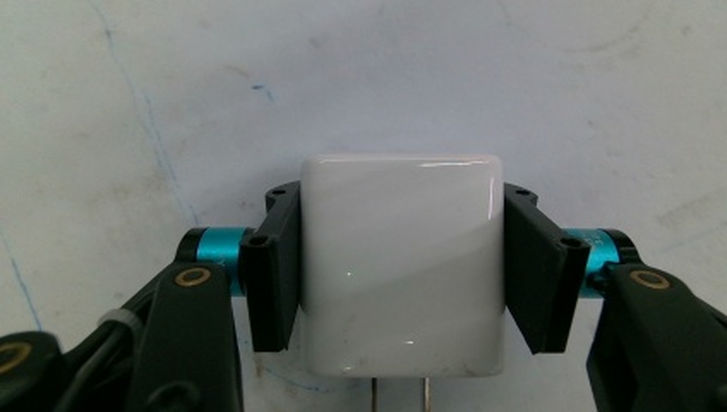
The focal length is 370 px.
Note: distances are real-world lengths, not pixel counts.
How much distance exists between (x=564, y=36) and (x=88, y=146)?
0.147 metres

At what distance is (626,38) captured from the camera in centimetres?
11.0

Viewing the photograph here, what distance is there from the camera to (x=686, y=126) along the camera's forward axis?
4.27 inches

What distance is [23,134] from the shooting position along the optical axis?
0.112 meters

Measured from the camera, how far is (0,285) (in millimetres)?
109

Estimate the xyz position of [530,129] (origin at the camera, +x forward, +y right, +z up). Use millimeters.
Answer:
(109, 49, 23)

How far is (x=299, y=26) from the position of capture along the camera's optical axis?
112mm

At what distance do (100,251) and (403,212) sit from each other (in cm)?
9.4

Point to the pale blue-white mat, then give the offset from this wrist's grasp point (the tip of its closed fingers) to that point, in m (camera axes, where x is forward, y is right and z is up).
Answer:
(172, 95), offset (0.000, -0.068, 0.035)

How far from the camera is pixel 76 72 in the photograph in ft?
0.368

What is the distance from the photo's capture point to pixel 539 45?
110mm

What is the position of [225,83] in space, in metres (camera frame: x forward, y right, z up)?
(0.111, -0.042, 0.037)

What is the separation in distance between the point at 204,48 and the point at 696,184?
151 millimetres

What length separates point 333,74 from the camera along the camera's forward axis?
0.111m

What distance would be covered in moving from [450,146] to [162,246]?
0.090 m
